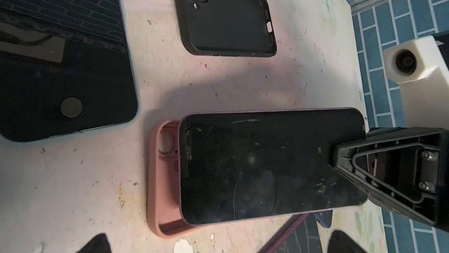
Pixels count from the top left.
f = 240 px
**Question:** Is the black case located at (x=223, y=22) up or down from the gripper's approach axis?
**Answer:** up

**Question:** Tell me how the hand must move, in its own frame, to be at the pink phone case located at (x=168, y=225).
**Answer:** left 3.2 cm; down 5.5 cm; forward 5.1 cm

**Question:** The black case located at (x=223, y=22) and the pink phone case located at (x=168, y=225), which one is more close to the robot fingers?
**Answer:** pink phone case

